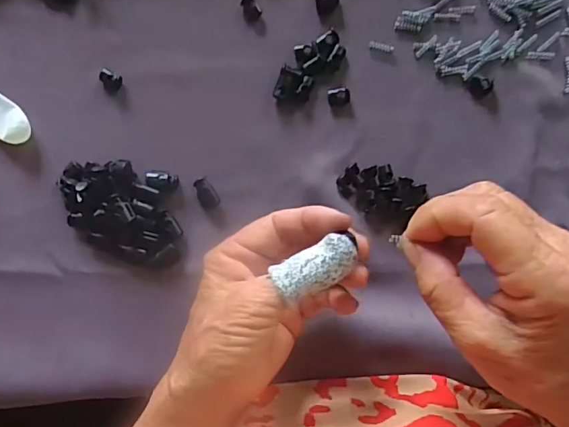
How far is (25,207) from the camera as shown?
12.64 inches

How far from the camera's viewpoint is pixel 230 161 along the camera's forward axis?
322mm

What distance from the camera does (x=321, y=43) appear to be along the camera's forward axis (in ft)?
1.047

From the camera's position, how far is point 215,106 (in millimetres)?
324

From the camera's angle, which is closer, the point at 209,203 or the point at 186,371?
the point at 186,371

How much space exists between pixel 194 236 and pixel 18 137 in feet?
0.438

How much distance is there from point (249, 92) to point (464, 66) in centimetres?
13.6

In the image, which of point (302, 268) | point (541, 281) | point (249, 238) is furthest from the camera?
point (249, 238)

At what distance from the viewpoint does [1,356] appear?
317mm

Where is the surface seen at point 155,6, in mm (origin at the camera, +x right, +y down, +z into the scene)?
(-85, -133, 323)

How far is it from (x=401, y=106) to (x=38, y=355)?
0.296 metres

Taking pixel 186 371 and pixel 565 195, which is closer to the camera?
pixel 186 371

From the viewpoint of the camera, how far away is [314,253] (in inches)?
9.77

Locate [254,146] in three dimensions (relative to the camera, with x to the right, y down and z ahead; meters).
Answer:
(-0.020, -0.043, 0.322)

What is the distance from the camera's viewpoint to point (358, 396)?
1.000 feet

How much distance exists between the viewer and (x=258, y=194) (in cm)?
32.2

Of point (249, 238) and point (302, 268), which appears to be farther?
point (249, 238)

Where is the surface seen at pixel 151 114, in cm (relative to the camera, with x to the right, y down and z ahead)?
(-8.9, -6.5, 32.4)

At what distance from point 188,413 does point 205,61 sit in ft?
0.718

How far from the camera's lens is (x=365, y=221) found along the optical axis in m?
0.318

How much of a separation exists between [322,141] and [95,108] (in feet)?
0.497

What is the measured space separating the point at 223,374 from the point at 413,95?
20.9cm

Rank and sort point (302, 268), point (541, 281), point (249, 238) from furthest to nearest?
point (249, 238) > point (302, 268) > point (541, 281)
